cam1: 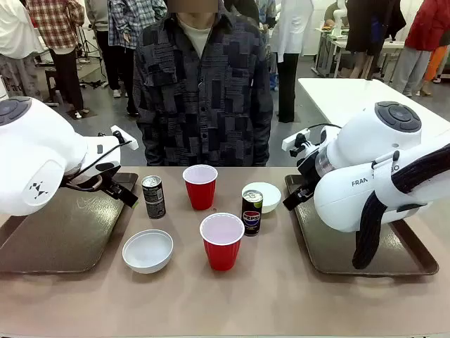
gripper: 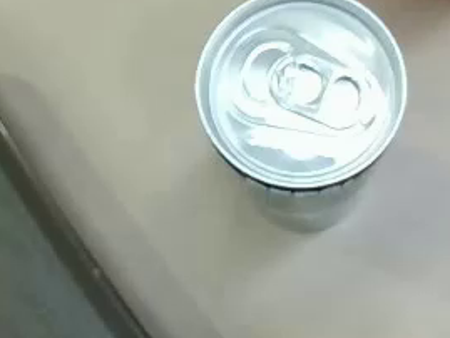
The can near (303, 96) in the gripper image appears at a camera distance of 17.1 centimeters.
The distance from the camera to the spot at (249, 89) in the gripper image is 17.2 centimeters.
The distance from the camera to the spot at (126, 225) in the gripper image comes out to 25.3 centimeters.
